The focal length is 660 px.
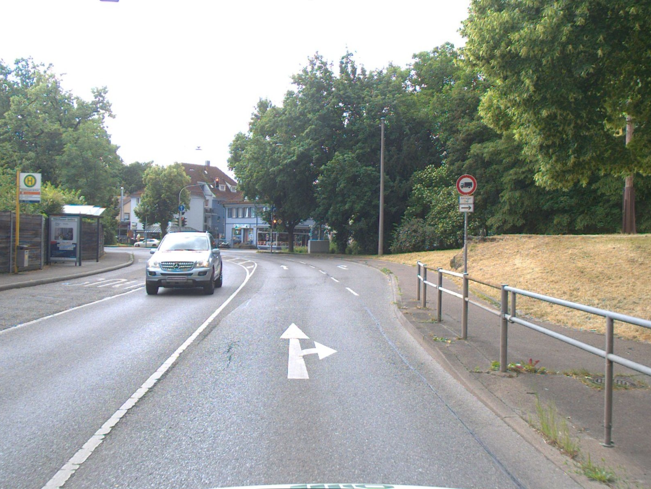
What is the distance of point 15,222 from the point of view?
23.1 m

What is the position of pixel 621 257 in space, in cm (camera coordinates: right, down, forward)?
(874, 36, 1967)

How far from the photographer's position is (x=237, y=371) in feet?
25.5

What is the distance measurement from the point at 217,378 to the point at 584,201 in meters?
38.5

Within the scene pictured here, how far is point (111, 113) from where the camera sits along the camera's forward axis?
5010 centimetres

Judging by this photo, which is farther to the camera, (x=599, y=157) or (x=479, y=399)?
(x=599, y=157)

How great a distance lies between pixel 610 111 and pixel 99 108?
44.7 meters

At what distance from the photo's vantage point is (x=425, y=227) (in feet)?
159

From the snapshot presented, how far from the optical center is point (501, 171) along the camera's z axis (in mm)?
45803

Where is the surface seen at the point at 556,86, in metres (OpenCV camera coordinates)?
(3.92, -2.55, 11.22)

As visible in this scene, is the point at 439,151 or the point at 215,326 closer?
the point at 215,326

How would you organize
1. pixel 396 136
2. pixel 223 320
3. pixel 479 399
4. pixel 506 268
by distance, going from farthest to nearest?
pixel 396 136 → pixel 506 268 → pixel 223 320 → pixel 479 399

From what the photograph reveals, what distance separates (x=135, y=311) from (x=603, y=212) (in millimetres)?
33606

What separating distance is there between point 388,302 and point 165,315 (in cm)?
584

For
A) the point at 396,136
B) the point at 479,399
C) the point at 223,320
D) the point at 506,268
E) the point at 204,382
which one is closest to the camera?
the point at 479,399

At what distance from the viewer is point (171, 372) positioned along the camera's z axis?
7615 mm

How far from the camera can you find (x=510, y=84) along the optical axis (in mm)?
10643

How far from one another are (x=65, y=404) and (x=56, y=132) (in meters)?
43.5

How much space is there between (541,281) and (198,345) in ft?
38.4

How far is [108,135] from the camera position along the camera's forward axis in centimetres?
4843

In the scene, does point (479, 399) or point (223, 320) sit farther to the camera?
point (223, 320)

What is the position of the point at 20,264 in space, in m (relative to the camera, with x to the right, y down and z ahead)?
(-10.68, 0.66, 22.73)

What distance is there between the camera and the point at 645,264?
59.9 ft
